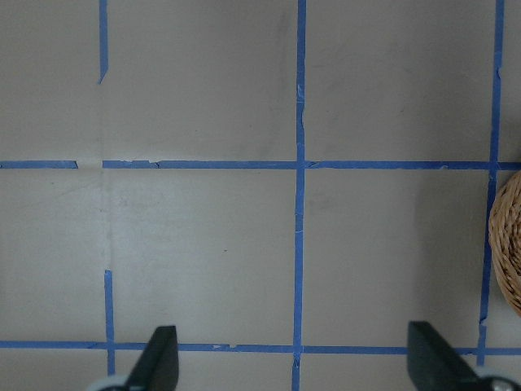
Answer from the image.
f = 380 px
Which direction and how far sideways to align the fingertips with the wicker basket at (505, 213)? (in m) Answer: right by 0.244
